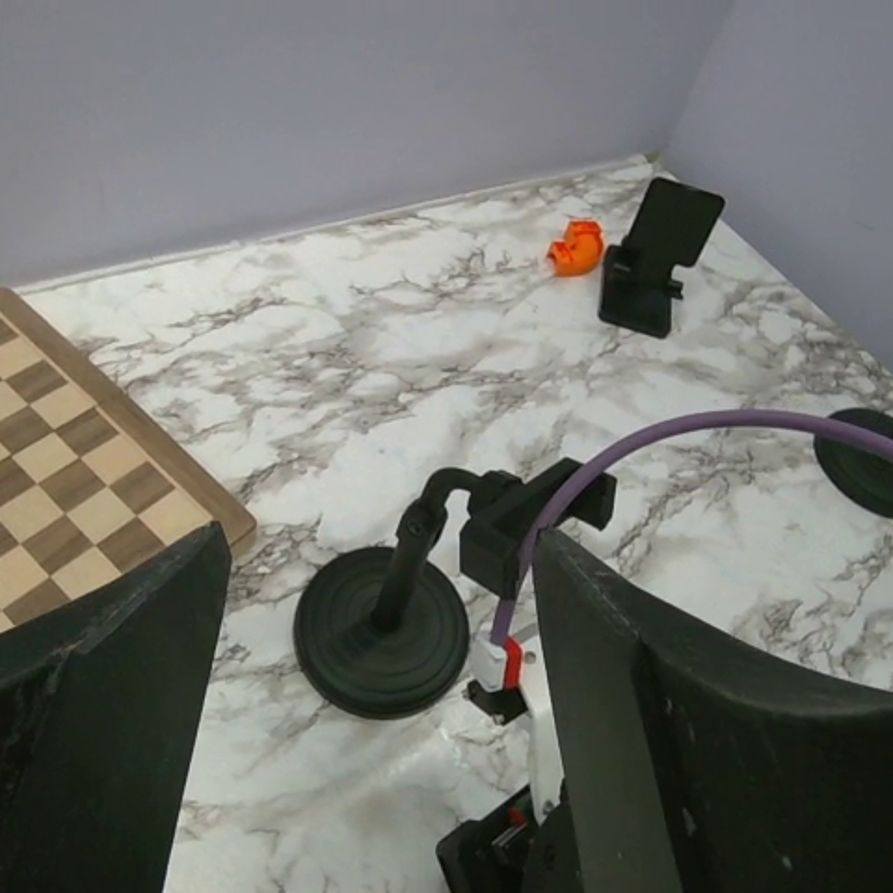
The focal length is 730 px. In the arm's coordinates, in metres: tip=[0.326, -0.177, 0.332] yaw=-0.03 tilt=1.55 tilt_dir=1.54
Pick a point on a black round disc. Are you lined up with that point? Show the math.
Black round disc: at (378, 674)
Spot straight below the gripper: (300, 845)
Error right in the image ≈ 0.037 m
Error up in the image ≈ 0.091 m
Image right, in the arm's axes = (cos(yaw), sin(yaw)) = (cos(-0.03), sin(-0.03)) = (1.000, -0.030)
Image up, in the arm's axes = (-sin(yaw), cos(yaw)) = (0.030, 1.000)
Move = error right × image right + error up × image up = 0.037 × (1.000, -0.030) + 0.091 × (0.030, 1.000) = (0.040, 0.090) m
Target = tip + move = (0.326, -0.177) + (0.040, 0.090) = (0.366, -0.087) m
Length of the move = √(0.040² + 0.090²) = 0.098 m
Lined up (within 0.02 m)? 0.098 ≥ 0.02, so no
